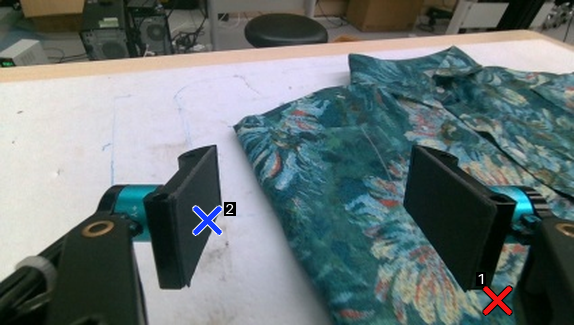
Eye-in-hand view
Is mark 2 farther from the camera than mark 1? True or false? False.
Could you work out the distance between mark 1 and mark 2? Estimated: 16.2cm.
